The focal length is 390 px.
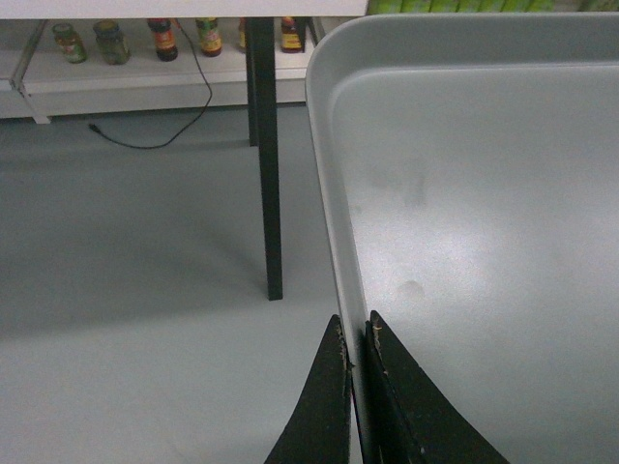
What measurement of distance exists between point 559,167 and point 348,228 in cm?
7.8

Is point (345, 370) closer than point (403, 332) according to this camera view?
Yes

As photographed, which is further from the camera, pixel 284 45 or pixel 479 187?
pixel 284 45

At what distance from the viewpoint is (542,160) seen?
132mm

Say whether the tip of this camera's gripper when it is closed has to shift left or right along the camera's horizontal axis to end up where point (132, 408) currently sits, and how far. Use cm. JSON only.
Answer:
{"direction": "left", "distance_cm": 41.0}

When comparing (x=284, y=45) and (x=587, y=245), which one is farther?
(x=284, y=45)

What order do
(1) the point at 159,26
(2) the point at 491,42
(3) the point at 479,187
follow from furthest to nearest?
(1) the point at 159,26, (2) the point at 491,42, (3) the point at 479,187

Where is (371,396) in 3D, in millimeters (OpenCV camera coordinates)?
(12, 35, 85)

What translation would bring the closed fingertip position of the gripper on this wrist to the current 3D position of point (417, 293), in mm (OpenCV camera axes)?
(19, -8, 7)

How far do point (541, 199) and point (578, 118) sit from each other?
0.151 feet

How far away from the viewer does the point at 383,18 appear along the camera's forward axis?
0.142 metres

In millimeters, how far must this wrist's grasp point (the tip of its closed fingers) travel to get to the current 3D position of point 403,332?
14

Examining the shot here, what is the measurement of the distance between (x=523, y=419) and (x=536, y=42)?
0.137 meters

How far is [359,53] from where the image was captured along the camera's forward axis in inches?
5.60

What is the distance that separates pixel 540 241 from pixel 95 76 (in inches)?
54.88

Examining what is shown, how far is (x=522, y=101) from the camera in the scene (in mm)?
145

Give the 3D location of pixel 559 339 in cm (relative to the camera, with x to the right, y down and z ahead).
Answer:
(6.5, 2.7, 10.4)

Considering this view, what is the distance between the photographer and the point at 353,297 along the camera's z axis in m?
0.096

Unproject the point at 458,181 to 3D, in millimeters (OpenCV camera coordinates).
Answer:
(46, -19, 126)

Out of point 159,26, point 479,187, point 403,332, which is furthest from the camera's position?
point 159,26

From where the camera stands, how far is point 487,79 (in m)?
0.149

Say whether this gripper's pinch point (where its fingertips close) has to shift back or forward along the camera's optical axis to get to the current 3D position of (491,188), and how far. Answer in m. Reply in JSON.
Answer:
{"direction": "forward", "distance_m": 0.025}

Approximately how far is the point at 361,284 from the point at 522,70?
11.6 cm

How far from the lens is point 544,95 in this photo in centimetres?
14.8

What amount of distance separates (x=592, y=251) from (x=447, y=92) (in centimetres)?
7.3

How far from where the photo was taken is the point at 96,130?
1290mm

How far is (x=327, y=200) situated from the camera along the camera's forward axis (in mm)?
111
